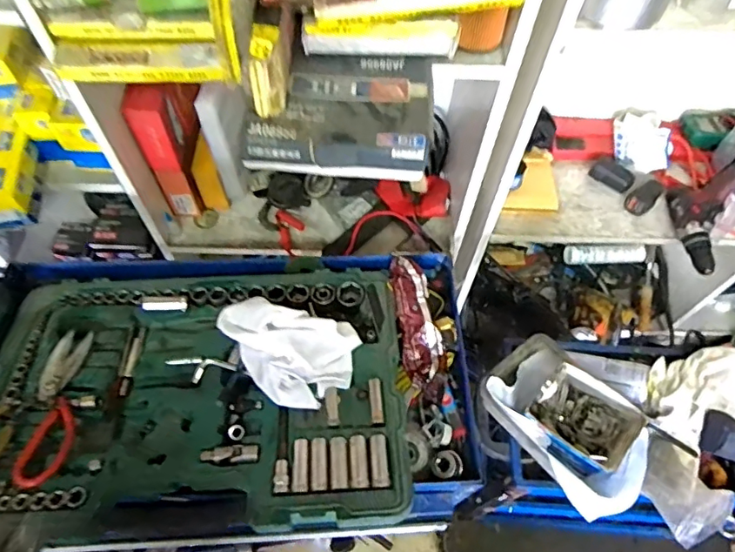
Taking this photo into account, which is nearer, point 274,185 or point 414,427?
point 414,427

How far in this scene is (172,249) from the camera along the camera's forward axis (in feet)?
3.771

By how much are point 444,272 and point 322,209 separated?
16.04 inches

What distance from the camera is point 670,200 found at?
110.4 cm

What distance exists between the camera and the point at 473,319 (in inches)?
57.70

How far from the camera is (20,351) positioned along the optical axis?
77.5 cm

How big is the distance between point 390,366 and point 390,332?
0.058m

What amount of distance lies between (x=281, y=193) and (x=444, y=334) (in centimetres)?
56.1

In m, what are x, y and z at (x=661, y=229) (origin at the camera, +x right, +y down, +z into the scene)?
(0.620, -0.098, 1.094)

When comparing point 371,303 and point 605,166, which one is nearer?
point 371,303

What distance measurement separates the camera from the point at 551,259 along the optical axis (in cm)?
161.3

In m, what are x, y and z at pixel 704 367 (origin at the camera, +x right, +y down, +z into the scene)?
(0.562, 0.153, 0.866)

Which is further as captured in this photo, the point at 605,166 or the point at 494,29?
the point at 605,166

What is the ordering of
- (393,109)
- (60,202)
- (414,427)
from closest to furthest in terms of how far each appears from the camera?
(393,109), (414,427), (60,202)

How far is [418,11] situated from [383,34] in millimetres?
51

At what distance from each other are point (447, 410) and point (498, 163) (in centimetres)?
42.8

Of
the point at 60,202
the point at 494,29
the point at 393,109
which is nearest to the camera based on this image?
the point at 393,109

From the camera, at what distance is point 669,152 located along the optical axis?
114.7 cm

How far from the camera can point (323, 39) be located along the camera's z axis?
62.4 centimetres

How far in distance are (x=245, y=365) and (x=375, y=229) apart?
520 mm

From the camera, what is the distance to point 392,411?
27.37 inches

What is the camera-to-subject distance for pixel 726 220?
3.494ft

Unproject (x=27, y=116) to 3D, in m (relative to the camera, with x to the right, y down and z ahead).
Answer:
(-0.581, -0.273, 0.885)
